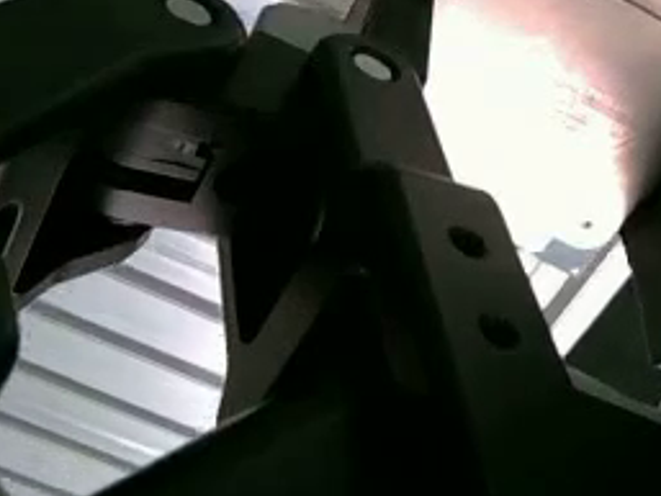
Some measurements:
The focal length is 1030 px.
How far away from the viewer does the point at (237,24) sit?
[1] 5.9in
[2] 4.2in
[2]
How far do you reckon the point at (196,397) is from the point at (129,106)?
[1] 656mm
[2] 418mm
[2]
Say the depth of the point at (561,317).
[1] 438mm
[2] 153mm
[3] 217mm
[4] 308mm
[1]
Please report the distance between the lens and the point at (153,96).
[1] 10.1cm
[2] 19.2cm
[1]
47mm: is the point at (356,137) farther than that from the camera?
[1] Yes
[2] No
[1]
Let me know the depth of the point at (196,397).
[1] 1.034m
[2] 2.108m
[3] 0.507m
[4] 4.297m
[3]
